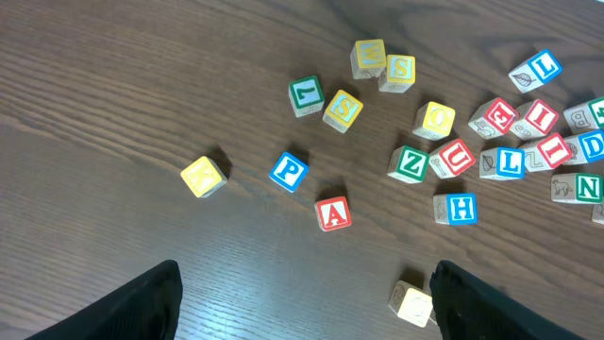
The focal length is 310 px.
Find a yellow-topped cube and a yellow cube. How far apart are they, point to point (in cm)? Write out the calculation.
Yellow-topped cube: pixel (368, 56), depth ≈ 32.1 cm
Yellow cube: pixel (343, 110), depth ≈ 31.4 cm
Difference in the image plane ≈ 6.4 cm
Depth difference = 32.1 - 31.4 = 0.7 cm
Distance = √(difference in the image plane² + depth difference²) = √(6.4² + 0.7²) = 6.4 cm
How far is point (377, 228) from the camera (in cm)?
33.3
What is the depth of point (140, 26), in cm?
34.4
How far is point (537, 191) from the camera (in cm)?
34.6
